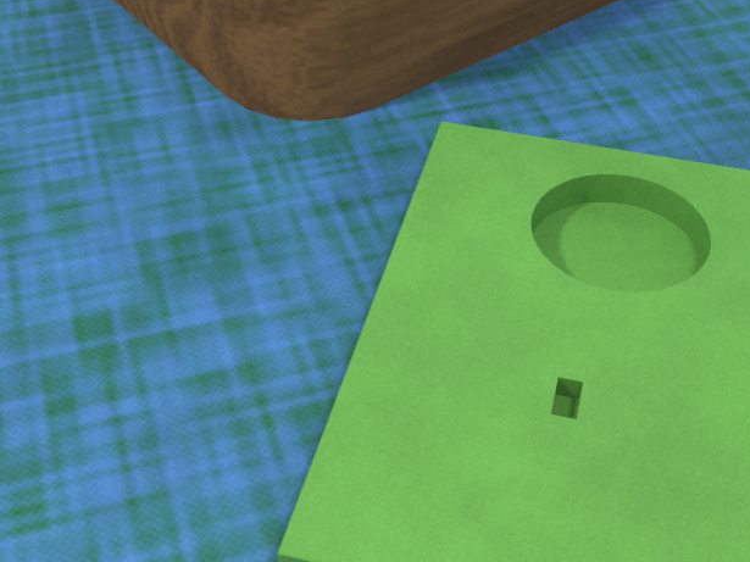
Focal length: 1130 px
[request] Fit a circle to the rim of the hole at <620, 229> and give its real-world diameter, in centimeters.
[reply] 5.5 cm
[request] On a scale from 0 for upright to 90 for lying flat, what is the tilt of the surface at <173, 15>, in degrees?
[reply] 0°
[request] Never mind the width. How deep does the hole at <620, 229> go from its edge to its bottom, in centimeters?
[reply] 1.2 cm
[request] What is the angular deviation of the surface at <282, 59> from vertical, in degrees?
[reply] 0°
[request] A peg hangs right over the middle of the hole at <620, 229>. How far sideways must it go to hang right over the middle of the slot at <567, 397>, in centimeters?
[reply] 7.1 cm
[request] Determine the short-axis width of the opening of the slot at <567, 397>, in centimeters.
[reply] 0.7 cm
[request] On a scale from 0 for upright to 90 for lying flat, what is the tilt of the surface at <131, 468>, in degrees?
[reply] 90°
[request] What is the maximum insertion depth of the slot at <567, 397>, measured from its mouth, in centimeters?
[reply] 0.7 cm
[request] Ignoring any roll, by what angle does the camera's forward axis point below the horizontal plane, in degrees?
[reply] 44°
